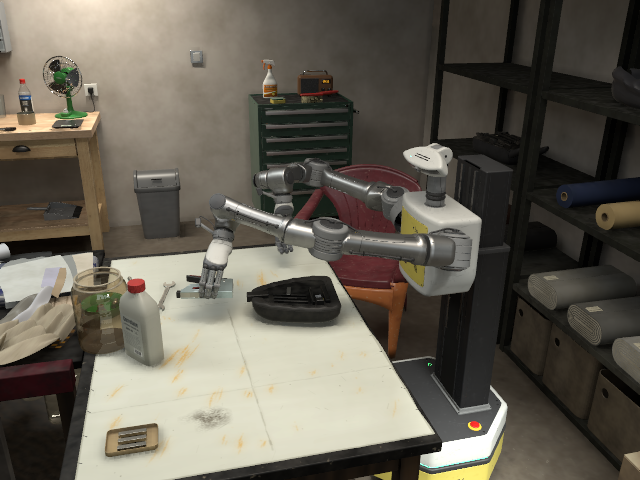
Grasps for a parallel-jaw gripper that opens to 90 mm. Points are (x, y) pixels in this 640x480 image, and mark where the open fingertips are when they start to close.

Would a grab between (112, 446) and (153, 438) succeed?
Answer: Yes

